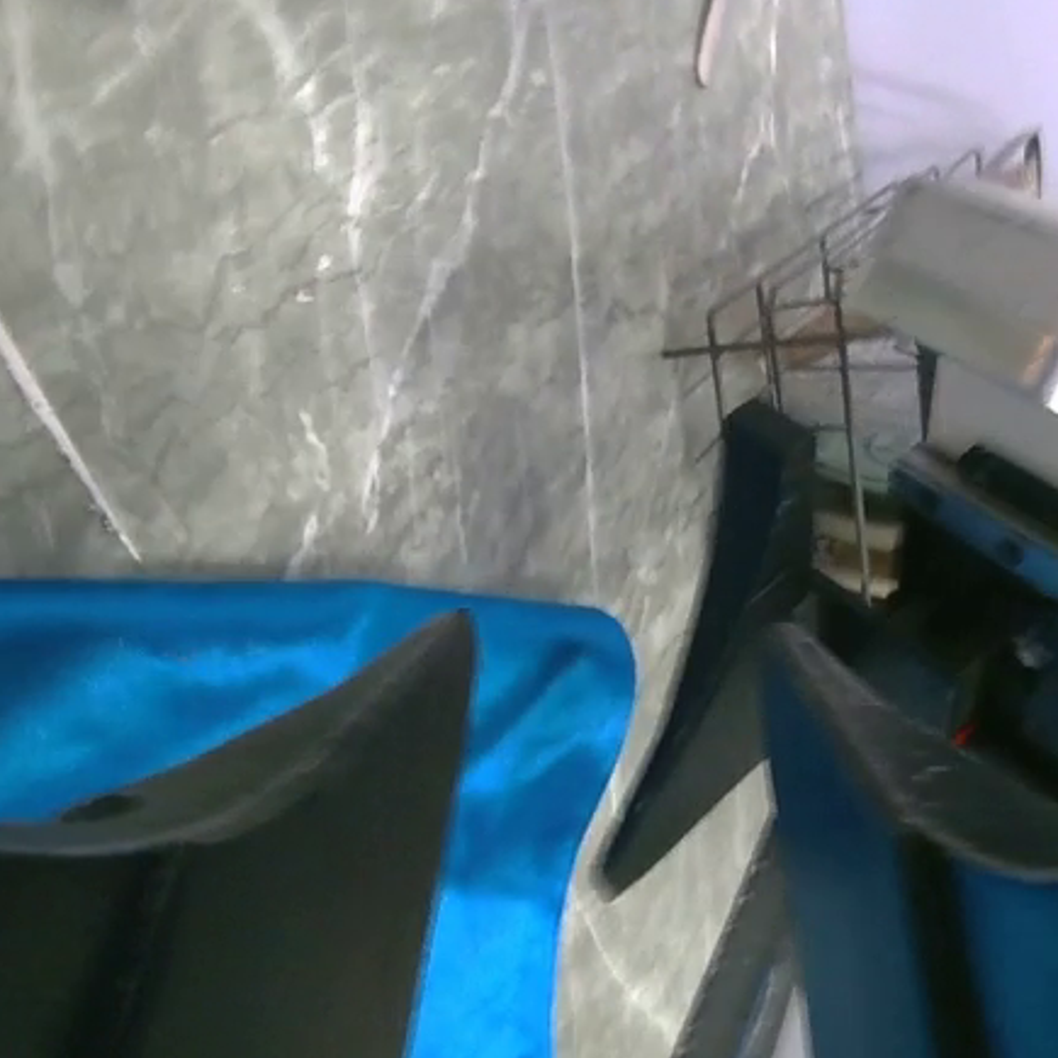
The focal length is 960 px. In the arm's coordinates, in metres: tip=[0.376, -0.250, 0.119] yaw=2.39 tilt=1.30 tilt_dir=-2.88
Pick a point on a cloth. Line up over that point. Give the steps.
Cloth: at (35, 696)
Where the gripper would land: (188, 624)
Offset right in the picture ≈ -0.029 m
Offset up in the picture ≈ -0.012 m
Picture right, in the arm's axes = (cos(yaw), sin(yaw)) = (cos(2.39), sin(2.39)) = (-0.731, 0.683)
Picture up, in the arm's axes = (-sin(yaw), cos(yaw)) = (-0.683, -0.731)
Move = offset right × picture right + offset up × picture up = -0.029 × (-0.731, 0.683) + (-0.012) × (-0.683, -0.731) = (0.029, -0.011) m
Target = tip + move = (0.376, -0.250) + (0.029, -0.011) = (0.405, -0.261) m
Distance to move = √(0.029² + (-0.011)²) = 0.031 m
Lined up already (within 0.02 m)? 0.031 ≥ 0.02, so no
